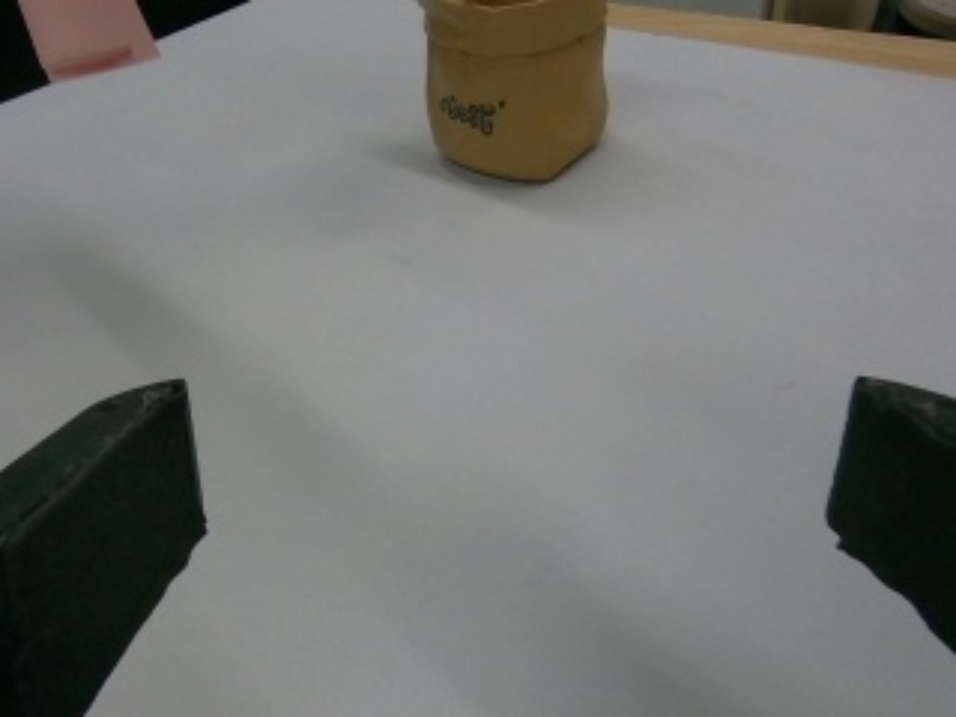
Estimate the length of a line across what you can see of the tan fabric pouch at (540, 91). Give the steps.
True size: about 7.8 cm
Edge pixels: (428, 91), (604, 91)
Size in pixels = 604 - 428 = 176 px
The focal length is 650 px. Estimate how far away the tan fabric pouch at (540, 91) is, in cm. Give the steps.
Distance from the camera = focal length * true size / size in pixels = 650 * 7.8 / 176 = 28.8 cm
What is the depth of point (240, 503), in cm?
19.3
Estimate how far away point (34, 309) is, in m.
0.289
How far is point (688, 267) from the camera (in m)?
0.236
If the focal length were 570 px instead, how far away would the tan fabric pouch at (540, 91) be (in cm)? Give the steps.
Distance from the camera = focal length * true size / size in pixels = 570 * 7.8 / 176 = 25.3 cm
